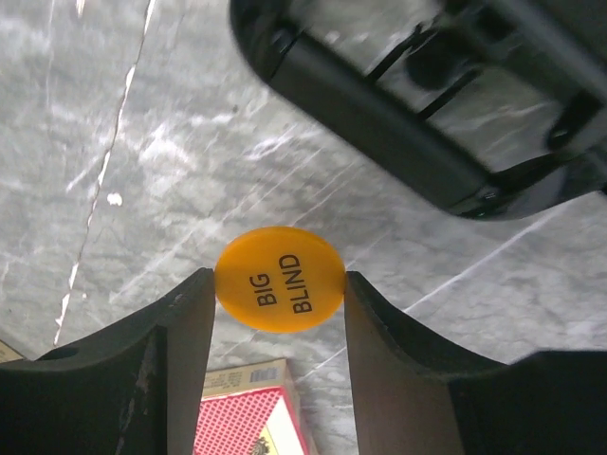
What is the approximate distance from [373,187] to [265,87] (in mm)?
64

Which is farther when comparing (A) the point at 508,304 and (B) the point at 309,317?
(A) the point at 508,304

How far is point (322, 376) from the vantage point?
0.772 feet

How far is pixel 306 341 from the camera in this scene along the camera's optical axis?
0.737 feet

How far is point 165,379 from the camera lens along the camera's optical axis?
0.087 meters

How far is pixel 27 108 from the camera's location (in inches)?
6.85

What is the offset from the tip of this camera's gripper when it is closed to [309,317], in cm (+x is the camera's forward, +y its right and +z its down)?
(0.1, 1.1, 1.5)

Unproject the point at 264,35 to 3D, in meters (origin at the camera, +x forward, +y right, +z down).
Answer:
(0.140, -0.014, -0.066)

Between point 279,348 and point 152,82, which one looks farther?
point 279,348

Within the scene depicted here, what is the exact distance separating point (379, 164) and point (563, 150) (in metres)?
0.063

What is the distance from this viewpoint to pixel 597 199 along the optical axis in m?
0.188

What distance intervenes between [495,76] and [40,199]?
210 millimetres

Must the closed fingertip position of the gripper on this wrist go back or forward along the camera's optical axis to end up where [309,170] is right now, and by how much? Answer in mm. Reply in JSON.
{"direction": "forward", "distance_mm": 35}

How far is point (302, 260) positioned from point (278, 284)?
0.013m

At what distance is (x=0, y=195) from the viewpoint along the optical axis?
192 mm

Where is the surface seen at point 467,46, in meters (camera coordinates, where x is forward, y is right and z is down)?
(0.132, 0.053, -0.058)

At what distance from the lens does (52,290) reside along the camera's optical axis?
21.4cm

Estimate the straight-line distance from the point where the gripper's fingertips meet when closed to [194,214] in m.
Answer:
0.066

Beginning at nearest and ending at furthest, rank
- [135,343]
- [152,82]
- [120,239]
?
[135,343], [152,82], [120,239]

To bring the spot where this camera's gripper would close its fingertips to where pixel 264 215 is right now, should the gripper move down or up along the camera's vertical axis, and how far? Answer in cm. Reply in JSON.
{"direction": "up", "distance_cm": 2.4}

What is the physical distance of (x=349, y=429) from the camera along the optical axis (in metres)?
0.253

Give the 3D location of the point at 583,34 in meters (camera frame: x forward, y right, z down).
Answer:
(0.111, 0.075, -0.052)

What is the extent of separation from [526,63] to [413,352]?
0.103 m

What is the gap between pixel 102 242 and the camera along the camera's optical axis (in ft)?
0.660

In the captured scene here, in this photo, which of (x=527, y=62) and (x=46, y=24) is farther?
(x=46, y=24)

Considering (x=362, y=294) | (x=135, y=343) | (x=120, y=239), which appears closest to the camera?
(x=135, y=343)

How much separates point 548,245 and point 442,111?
86mm
